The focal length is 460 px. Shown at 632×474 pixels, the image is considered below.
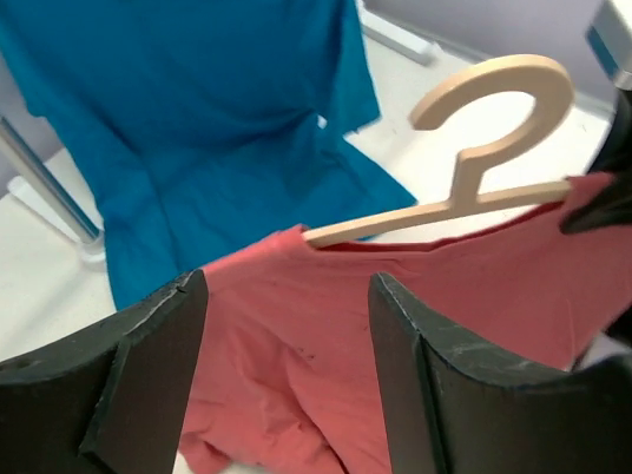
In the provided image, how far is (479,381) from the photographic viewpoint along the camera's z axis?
0.061 m

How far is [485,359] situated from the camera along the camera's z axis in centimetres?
7.9

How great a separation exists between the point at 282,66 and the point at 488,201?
0.300 meters

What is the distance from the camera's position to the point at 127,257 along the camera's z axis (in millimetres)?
584

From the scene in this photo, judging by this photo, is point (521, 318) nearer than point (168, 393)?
No

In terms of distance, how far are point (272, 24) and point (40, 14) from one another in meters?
0.254

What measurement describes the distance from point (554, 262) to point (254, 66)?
360mm

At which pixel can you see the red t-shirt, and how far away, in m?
[500,271], 0.361 m

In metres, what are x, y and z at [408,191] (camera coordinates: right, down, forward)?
(0.126, -0.062, 0.633)

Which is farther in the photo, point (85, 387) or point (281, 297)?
point (281, 297)

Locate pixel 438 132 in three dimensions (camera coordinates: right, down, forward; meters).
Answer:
(0.179, -0.153, 0.680)

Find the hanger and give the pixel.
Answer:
(488, 165)

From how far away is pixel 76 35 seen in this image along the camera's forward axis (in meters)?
0.494

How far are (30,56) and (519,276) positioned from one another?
0.566 m

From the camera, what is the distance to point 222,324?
1.245 feet

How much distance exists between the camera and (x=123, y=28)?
47.9cm

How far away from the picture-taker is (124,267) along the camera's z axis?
57.7cm

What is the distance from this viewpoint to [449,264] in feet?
1.111

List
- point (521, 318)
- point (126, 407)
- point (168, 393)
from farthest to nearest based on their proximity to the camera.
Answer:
point (521, 318) > point (168, 393) > point (126, 407)
